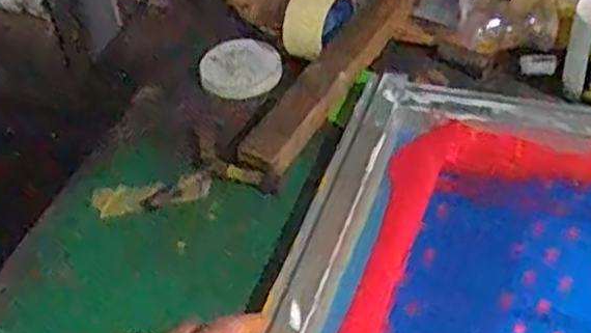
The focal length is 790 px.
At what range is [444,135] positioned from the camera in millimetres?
789

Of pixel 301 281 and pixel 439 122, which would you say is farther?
pixel 439 122

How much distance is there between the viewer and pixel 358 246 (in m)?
0.701

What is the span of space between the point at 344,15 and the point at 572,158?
321 millimetres

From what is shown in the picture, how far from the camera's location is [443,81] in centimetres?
86.2

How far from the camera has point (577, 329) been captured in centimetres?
63.2

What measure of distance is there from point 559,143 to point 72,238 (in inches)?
18.70

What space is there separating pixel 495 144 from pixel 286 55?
0.909 feet

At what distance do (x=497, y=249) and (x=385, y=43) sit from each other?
0.992 feet

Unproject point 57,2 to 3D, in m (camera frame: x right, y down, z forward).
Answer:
(-0.502, -0.346, 1.645)

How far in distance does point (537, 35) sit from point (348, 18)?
0.213 meters

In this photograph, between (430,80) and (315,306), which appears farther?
(430,80)

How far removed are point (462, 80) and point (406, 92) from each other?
2.95 inches

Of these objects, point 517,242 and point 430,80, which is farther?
point 430,80

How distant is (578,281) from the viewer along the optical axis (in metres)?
0.672

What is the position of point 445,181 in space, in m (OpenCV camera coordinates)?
(0.142, 0.014, 0.755)

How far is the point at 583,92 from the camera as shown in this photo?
819 millimetres

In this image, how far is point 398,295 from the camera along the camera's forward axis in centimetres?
66.8

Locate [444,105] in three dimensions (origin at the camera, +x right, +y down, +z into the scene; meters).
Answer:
(0.153, -0.063, 0.821)

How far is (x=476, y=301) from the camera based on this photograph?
0.662 m

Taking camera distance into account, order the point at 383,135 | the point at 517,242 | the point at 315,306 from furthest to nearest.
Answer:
1. the point at 383,135
2. the point at 517,242
3. the point at 315,306

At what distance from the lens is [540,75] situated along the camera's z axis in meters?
0.866

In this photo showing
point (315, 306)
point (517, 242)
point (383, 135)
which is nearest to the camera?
point (315, 306)
